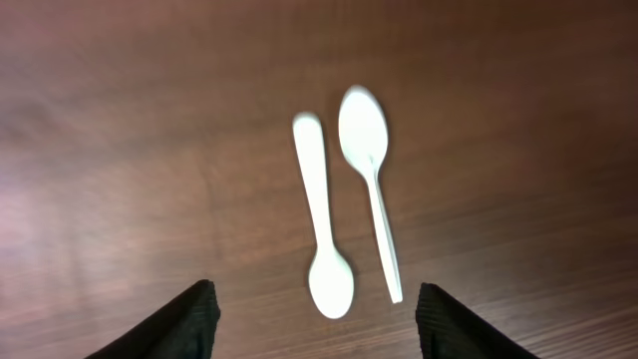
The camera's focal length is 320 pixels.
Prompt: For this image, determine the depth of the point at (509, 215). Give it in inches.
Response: 10.5 in

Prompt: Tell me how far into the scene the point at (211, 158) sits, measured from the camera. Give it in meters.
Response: 0.254 m

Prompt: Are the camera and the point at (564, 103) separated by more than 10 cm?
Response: yes

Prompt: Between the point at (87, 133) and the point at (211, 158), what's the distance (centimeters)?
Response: 9.8 cm

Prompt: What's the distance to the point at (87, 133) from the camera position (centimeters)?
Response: 24.8 cm

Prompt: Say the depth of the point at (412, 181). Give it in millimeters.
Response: 264 mm

